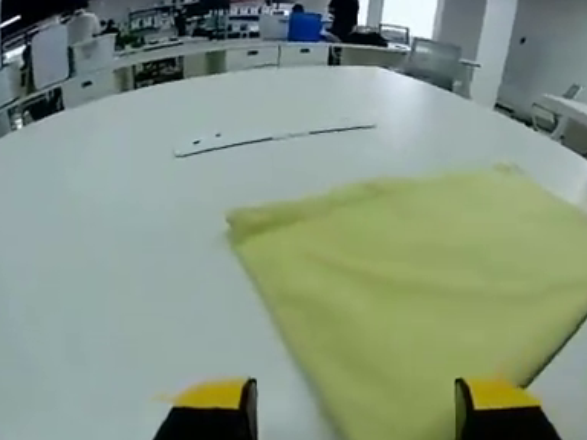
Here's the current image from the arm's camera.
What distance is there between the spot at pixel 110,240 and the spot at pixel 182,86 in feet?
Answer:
Around 2.1 feet
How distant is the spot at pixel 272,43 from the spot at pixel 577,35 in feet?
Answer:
Around 13.9 feet
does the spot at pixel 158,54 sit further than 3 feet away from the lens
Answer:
Yes
